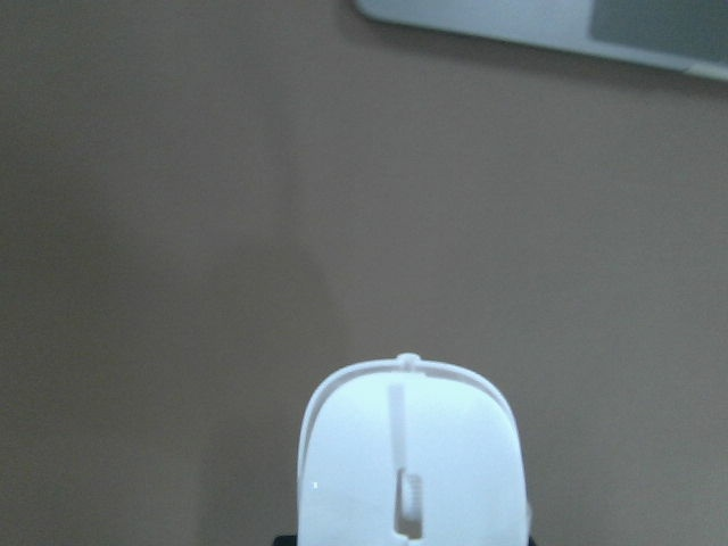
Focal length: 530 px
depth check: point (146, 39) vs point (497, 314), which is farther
Point (497, 314)

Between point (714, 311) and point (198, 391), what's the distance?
21.4 centimetres

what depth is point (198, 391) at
19.8 centimetres

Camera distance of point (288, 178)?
19.2 centimetres

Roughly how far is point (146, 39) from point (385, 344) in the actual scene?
13.8 centimetres

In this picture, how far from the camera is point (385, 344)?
20.5 centimetres

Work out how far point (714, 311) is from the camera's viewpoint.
22.2 centimetres

